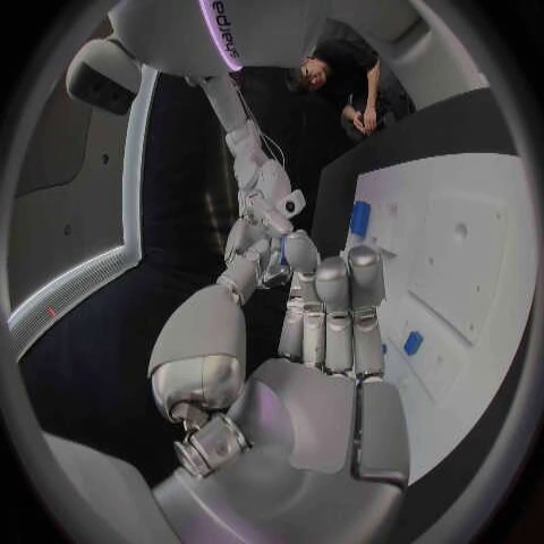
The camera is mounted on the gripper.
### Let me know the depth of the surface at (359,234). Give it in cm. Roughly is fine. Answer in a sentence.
I'd estimate 29 cm.

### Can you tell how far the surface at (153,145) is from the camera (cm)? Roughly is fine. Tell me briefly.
97 cm, roughly.

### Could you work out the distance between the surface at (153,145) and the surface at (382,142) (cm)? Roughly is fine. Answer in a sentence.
It comes to 171 cm.

